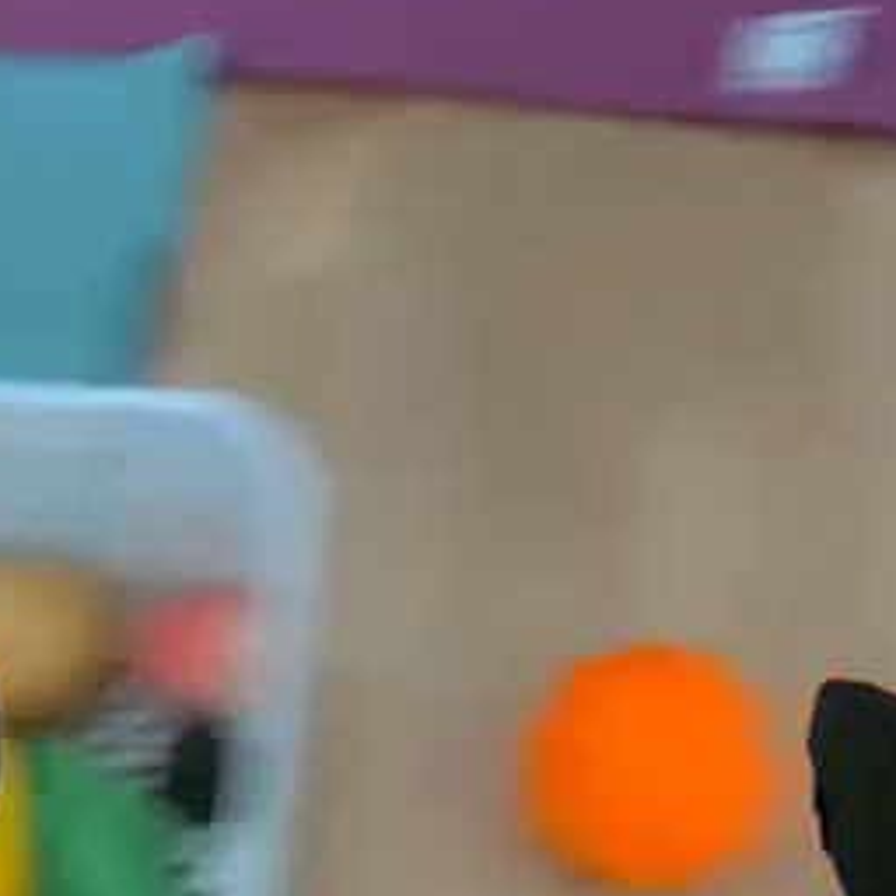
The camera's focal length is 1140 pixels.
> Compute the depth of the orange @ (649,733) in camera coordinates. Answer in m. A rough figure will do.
0.23
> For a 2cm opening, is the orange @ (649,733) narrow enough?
No.
